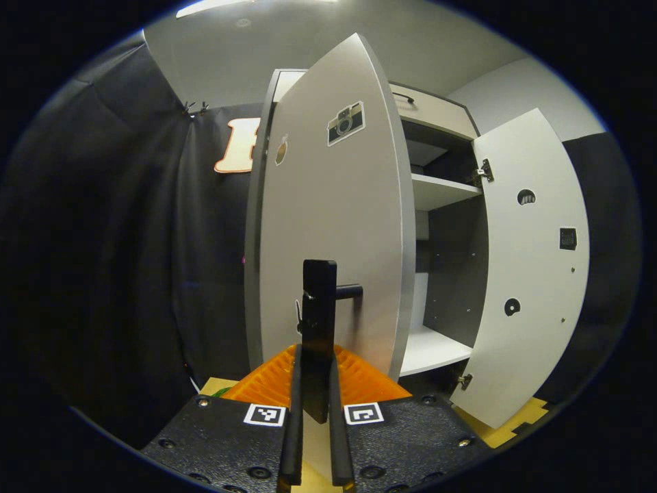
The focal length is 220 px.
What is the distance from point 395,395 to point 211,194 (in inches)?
33.25

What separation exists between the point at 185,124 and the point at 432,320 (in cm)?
130.4

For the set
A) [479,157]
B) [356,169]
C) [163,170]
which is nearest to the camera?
[356,169]

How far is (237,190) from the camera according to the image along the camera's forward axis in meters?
0.732

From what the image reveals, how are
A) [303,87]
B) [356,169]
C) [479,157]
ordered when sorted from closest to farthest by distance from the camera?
1. [356,169]
2. [303,87]
3. [479,157]

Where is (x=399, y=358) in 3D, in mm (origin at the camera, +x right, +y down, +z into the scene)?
(48, 83, 121)

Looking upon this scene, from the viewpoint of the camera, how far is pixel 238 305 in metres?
0.731

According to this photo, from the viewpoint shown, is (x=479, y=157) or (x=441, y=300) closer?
(x=479, y=157)

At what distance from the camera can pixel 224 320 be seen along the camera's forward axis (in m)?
0.715

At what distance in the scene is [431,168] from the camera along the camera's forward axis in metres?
0.638

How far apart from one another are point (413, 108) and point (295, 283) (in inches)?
19.83

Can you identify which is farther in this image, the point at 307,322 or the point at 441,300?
the point at 441,300

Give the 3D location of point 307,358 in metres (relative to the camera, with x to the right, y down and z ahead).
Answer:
(-0.012, 0.081, 0.122)

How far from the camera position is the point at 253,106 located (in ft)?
2.502

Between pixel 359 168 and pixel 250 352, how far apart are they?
0.334 metres

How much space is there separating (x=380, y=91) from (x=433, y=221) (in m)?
0.596

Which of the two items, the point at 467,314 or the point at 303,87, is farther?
the point at 467,314

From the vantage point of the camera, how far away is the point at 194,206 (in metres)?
0.700

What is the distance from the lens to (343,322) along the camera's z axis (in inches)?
6.26

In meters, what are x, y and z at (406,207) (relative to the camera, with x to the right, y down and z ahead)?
(0.051, -0.029, 0.133)

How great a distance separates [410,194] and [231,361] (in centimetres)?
92.6

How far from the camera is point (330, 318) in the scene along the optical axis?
11.8cm

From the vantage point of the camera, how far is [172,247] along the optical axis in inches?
26.66
